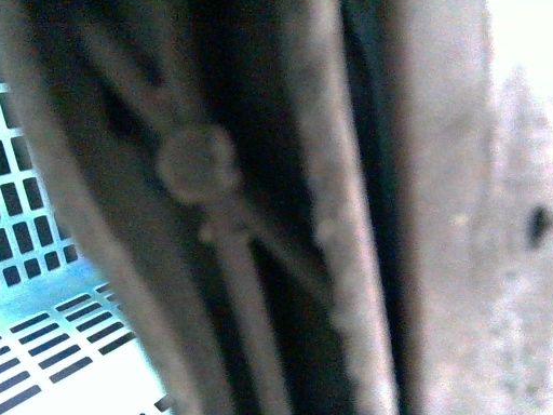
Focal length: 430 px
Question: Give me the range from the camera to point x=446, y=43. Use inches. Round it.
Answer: 2 inches

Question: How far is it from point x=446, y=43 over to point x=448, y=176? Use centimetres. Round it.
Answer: 2 centimetres

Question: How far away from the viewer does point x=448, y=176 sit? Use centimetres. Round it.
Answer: 7 centimetres

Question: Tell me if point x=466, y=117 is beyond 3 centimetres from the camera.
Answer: Yes

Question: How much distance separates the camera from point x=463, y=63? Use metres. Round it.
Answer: 0.06 metres

